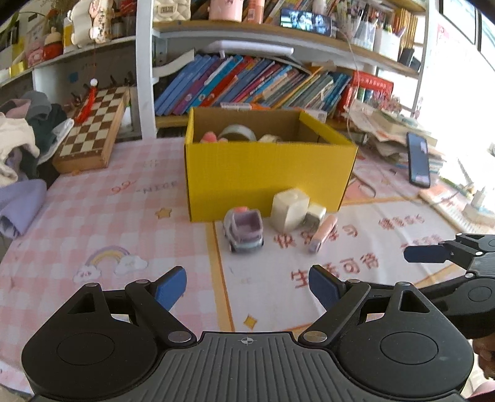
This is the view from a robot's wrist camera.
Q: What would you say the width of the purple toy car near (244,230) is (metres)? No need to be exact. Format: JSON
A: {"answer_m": 0.05}
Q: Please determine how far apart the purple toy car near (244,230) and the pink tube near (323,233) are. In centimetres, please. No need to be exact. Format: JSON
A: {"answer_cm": 10}
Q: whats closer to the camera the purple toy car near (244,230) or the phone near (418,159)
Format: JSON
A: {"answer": "purple toy car"}
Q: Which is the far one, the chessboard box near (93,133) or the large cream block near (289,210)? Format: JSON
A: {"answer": "chessboard box"}
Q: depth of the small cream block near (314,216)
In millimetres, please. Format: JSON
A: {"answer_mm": 315}
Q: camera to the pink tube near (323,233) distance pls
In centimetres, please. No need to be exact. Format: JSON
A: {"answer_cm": 29}
